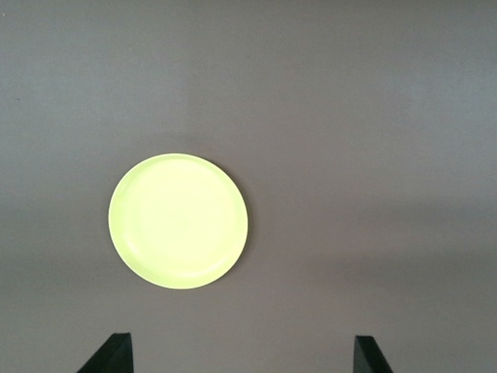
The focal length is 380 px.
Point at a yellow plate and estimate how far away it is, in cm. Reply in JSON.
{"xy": [178, 219], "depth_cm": 51.4}
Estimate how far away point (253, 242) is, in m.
0.523
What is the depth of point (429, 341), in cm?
54.9
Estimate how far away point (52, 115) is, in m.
0.492
